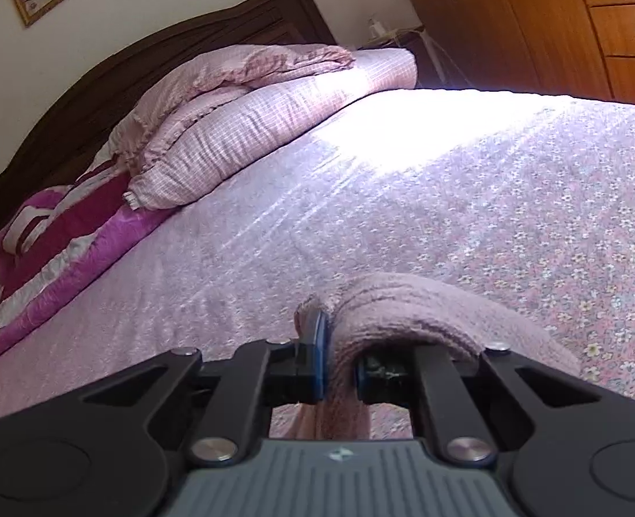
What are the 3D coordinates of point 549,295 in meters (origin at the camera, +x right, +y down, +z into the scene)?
(0.172, 0.030, 0.287)

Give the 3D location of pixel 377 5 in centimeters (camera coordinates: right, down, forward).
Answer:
(30.7, -134.4, 199.7)

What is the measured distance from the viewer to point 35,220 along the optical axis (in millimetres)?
1623

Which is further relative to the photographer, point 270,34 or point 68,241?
point 270,34

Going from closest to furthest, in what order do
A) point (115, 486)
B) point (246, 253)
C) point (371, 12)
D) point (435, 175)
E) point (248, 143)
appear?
point (115, 486)
point (435, 175)
point (246, 253)
point (248, 143)
point (371, 12)

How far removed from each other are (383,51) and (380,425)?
4.223ft

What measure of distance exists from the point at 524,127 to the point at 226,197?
72.6cm

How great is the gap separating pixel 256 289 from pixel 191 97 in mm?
957

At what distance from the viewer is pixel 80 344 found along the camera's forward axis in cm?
75.7

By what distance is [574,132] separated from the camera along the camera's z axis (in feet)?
1.470

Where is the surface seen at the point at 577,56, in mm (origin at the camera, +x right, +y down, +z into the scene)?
(915, -695, 1188)

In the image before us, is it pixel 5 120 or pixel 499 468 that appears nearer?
pixel 499 468

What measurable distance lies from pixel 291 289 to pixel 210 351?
0.119 metres

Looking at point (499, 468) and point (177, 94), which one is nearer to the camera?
point (499, 468)

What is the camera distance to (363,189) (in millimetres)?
648

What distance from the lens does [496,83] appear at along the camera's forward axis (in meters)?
1.764

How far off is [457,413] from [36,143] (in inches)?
91.80

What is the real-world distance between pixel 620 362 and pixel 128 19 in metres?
2.265

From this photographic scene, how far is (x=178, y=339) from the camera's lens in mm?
546

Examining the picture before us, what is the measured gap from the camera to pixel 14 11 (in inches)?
60.57

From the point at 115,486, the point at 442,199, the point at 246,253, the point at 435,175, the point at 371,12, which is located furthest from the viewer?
the point at 371,12

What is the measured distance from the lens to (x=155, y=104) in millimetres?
1471

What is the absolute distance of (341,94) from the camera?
3.980ft
